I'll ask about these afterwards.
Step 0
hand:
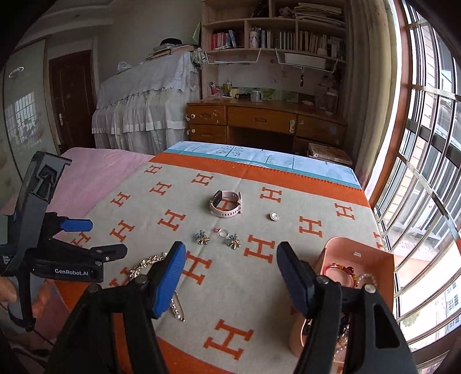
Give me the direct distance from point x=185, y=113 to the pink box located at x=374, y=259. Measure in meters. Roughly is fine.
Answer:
1.55 m
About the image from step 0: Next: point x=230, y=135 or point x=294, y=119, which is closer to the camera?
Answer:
point x=294, y=119
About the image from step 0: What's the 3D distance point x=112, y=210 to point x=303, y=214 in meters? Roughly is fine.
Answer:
0.42 m
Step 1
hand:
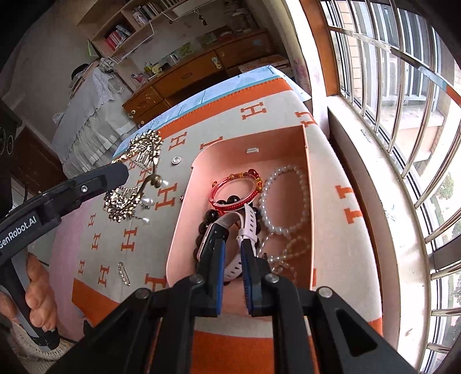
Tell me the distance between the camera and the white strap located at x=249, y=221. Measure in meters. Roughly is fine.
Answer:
0.15 m
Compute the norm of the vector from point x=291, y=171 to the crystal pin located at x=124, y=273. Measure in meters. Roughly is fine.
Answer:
0.30 m
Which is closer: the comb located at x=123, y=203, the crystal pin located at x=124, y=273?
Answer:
the comb
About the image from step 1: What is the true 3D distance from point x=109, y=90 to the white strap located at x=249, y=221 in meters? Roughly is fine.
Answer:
1.65 m
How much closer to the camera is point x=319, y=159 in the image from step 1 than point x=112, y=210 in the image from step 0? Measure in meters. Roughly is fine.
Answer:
0.16 m
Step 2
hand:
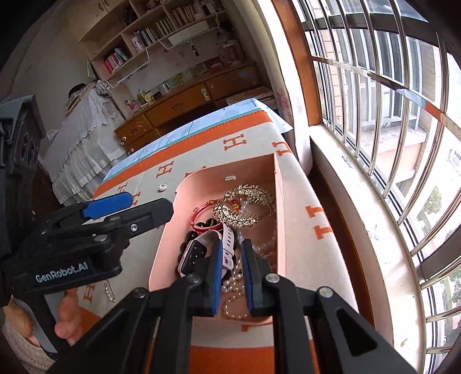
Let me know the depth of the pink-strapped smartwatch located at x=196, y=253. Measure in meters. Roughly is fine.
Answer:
0.19 m
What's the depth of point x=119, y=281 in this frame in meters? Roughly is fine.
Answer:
0.23 m
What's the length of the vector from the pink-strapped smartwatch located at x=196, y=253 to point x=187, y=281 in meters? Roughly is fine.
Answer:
0.12 m
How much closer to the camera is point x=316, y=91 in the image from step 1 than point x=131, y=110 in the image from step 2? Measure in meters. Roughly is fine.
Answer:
0.75 m
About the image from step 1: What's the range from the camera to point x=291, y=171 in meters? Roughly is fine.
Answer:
0.19 m
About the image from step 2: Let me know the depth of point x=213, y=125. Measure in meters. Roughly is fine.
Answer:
0.45 m
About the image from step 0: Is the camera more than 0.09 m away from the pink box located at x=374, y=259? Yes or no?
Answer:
yes
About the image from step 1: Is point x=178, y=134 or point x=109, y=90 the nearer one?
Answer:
point x=178, y=134
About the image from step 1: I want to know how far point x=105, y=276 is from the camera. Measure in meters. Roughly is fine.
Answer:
0.26 m
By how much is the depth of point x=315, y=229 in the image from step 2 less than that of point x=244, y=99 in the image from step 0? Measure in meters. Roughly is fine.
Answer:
1.12 m
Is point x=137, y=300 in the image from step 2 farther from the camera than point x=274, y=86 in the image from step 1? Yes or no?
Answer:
no
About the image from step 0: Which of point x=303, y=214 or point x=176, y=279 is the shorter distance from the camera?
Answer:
point x=176, y=279
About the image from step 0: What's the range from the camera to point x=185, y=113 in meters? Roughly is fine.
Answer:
1.35 m
